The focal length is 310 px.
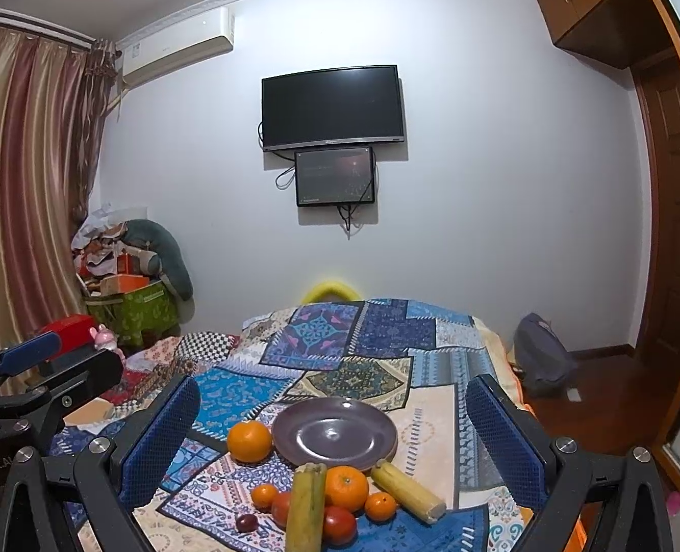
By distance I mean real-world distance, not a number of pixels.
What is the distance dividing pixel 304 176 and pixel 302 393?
1194 mm

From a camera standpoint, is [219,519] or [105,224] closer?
[219,519]

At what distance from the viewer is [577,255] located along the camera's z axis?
1485 millimetres

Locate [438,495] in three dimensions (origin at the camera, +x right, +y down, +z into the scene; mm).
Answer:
(128, 276, 314)

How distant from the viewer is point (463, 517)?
270 millimetres

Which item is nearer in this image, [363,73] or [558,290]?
[363,73]

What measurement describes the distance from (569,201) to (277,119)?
5.538 ft

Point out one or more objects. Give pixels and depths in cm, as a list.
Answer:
- bare purple plate (336,432): 46.5 cm

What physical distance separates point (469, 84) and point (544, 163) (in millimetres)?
598

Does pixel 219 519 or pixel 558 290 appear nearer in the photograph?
pixel 219 519

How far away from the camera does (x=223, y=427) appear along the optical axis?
460mm

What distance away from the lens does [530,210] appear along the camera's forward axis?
1485mm

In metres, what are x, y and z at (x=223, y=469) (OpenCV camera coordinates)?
(-0.163, 0.270, 0.361)

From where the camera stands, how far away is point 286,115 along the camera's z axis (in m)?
1.485

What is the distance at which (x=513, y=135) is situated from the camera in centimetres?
141.7

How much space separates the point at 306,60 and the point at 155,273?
150.8 centimetres

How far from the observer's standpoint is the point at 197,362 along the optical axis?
1.042 m

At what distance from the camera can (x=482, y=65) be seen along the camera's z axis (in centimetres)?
135.2
